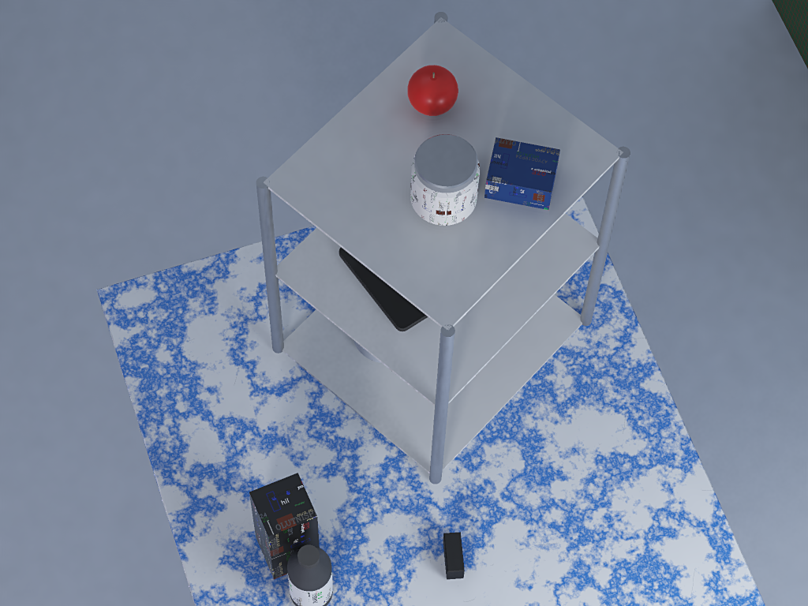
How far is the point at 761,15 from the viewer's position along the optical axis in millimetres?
4050

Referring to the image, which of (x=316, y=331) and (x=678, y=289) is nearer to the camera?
(x=316, y=331)

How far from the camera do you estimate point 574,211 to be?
10.232 ft

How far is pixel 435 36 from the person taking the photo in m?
2.662

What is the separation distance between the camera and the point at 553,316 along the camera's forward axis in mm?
3028

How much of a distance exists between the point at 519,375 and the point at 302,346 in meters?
0.334

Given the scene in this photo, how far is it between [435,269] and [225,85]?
5.097ft

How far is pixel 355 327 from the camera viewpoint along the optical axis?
2.737 m

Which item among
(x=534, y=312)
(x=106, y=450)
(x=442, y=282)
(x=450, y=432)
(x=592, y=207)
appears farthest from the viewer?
(x=592, y=207)

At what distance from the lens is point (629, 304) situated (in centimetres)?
304.5

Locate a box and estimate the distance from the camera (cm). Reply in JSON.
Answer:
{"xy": [283, 521], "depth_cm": 268.1}

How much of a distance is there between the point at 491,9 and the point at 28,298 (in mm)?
1122

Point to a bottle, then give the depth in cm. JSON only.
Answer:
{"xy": [310, 577], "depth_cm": 270.6}

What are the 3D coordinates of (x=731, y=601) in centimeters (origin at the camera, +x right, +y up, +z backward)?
(47.2, -43.1, -283.1)

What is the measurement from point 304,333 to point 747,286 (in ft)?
3.651

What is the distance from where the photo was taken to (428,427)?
294.0 cm

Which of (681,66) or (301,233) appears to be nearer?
(301,233)

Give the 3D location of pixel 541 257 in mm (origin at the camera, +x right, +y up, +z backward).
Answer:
(196, 65, -2793)

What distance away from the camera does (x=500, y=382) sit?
9.762ft
